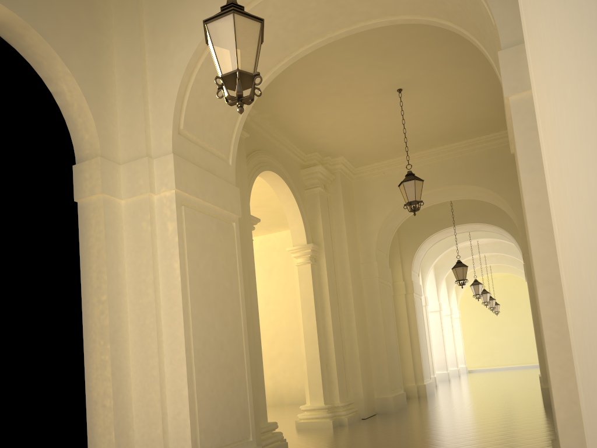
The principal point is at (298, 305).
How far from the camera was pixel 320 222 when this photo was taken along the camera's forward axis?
12473mm

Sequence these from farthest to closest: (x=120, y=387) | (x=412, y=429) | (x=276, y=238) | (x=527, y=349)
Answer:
(x=527, y=349), (x=276, y=238), (x=412, y=429), (x=120, y=387)

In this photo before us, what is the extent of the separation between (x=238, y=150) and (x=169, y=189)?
3475 millimetres

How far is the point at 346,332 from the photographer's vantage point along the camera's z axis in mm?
12817

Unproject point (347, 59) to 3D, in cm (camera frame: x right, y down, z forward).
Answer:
(84, -425, 884)

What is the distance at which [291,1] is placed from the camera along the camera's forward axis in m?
5.91

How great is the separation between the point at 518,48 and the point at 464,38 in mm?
4804

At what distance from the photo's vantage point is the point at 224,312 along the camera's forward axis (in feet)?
21.4

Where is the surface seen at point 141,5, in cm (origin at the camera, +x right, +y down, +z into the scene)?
(-193, -368, 627)

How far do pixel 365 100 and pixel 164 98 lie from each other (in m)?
5.42

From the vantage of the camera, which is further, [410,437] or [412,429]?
[412,429]

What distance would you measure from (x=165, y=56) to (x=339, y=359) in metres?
7.94

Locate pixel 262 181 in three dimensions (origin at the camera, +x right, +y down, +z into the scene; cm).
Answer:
(-103, -351, 1449)

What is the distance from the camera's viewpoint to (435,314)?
1031 inches

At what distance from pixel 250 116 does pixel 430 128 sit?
4.32 metres

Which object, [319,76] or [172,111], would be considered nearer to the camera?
[172,111]

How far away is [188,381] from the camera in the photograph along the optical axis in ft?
18.5

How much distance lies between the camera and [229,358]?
255 inches

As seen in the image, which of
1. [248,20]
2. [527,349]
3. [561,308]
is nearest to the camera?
[248,20]

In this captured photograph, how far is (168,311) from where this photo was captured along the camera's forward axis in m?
5.81

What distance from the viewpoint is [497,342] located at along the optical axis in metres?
37.1

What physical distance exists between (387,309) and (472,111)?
541 centimetres

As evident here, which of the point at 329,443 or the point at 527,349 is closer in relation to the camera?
the point at 329,443
